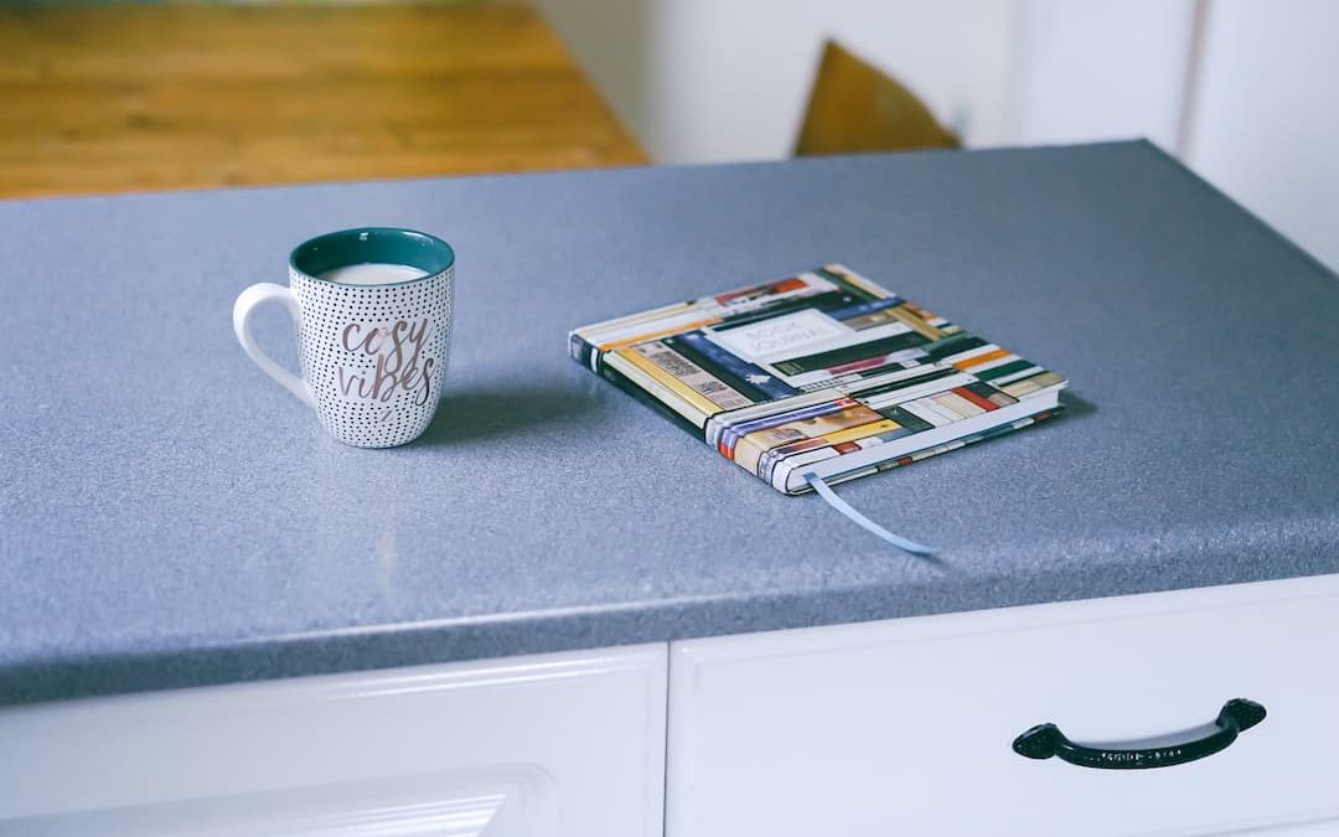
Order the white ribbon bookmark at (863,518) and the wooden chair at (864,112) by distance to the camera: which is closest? the white ribbon bookmark
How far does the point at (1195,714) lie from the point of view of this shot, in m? 1.106 m
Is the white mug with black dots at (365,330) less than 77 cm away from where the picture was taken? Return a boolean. false
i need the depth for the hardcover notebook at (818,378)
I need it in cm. 114.4 cm
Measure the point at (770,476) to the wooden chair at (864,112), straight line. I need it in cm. 137.4 cm
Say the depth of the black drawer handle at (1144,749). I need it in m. 1.098 m
